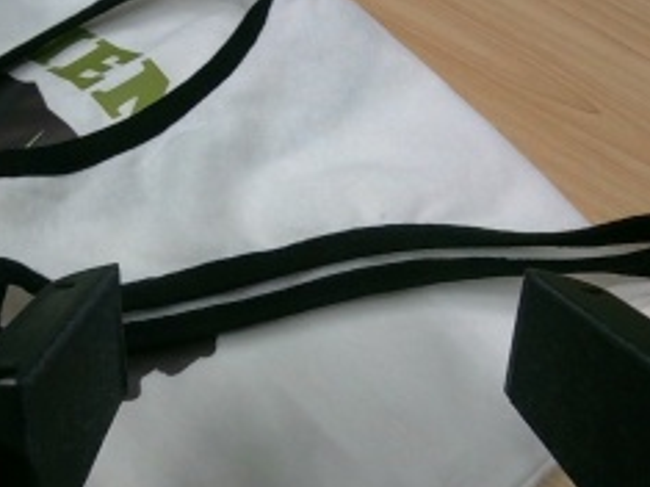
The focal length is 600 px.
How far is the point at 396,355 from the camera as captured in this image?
0.15m

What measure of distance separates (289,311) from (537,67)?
151 millimetres

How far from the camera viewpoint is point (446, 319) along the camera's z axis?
0.15 meters

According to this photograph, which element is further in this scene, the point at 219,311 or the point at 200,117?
the point at 200,117

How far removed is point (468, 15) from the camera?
252mm

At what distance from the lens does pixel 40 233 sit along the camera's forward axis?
0.14 m

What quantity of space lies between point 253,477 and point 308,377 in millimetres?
26

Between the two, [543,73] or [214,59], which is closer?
[214,59]

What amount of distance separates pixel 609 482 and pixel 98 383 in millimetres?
69

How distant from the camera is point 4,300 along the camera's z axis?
102 millimetres

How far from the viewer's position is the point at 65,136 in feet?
0.54

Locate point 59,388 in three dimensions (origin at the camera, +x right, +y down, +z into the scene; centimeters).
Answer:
(-3.2, 1.8, 6.9)

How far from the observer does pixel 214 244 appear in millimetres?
156

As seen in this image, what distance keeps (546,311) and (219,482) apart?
7.2cm

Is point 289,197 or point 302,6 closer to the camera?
point 289,197

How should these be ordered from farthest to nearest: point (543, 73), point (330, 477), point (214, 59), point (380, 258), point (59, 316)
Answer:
point (543, 73) → point (214, 59) → point (380, 258) → point (330, 477) → point (59, 316)

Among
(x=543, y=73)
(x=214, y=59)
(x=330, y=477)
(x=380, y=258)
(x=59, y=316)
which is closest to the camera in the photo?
(x=59, y=316)

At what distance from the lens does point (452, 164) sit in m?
0.19

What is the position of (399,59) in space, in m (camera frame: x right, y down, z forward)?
(0.024, -0.059, 0.201)

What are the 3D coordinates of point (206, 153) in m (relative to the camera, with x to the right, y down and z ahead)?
(-0.034, -0.025, 0.168)

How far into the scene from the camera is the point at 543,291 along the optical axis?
9.5cm

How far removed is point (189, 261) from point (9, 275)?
5.5 centimetres

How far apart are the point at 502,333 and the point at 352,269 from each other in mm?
41
